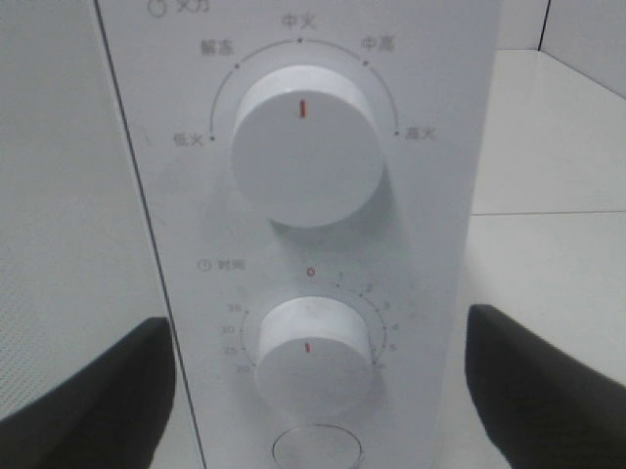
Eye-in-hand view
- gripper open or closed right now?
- It's open, with a wide gap between the two fingers.
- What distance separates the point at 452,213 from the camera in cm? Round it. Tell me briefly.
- Maybe 14 cm.
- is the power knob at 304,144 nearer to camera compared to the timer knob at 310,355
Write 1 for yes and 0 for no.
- 1
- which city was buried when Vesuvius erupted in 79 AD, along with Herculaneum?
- Pompeii was buried in that eruption.
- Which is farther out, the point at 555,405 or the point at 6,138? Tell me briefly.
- It's the point at 6,138.
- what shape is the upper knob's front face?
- Round, like a disc
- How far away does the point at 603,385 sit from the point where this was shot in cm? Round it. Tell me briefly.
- Somewhere near 8 cm.
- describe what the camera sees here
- A close view of a light-coloured microwave control panel with two white dials, one above the other, marked with Chinese labels and red pointer lines. Part of a round outline shows below the lower dial. Dark, blurry gripper fingers come in from the left and right, and plain pale surfaces are behind on the right.
